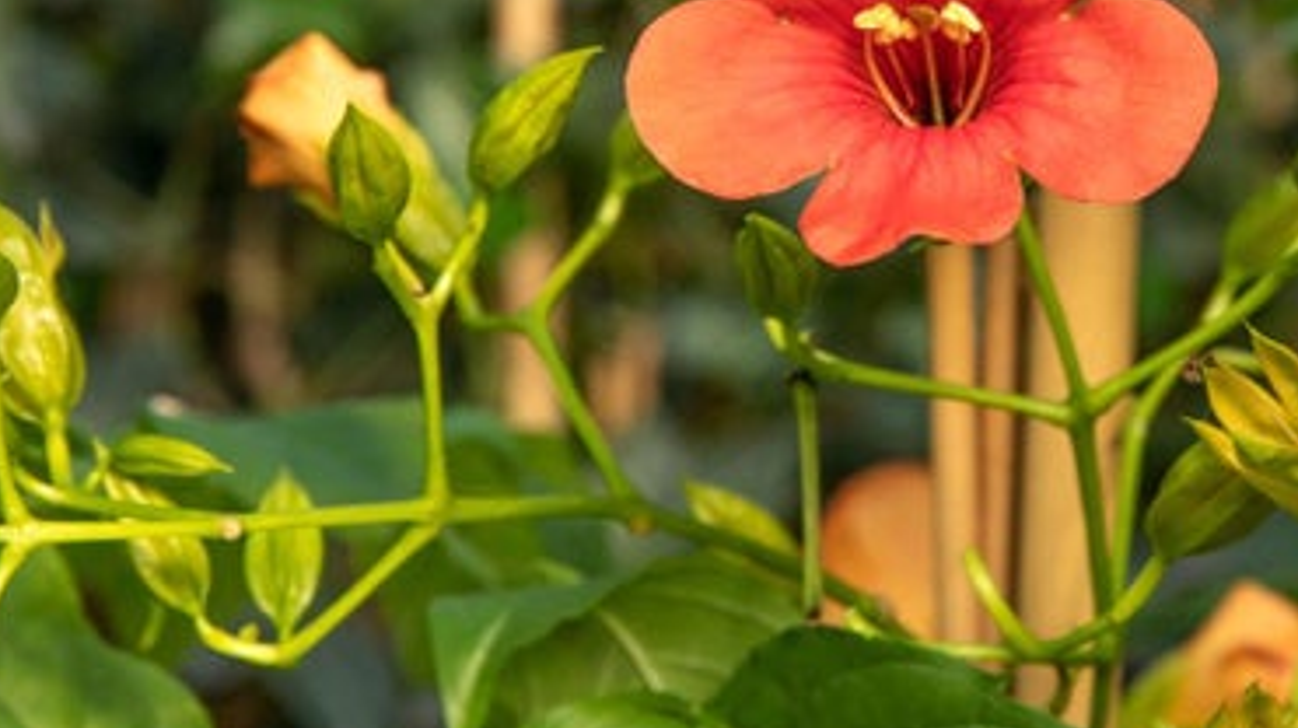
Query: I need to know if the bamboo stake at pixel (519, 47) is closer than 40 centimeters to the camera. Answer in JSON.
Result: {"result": false}
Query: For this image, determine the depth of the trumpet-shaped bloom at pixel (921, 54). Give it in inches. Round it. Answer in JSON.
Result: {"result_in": 20}
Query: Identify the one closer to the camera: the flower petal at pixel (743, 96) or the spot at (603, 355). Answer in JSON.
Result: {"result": "flower petal at pixel (743, 96)"}
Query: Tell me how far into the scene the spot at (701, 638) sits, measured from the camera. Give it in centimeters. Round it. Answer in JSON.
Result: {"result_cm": 52}
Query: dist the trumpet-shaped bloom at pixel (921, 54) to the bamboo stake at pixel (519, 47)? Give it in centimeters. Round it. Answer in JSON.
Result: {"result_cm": 54}
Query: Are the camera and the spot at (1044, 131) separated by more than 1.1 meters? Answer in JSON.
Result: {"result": false}
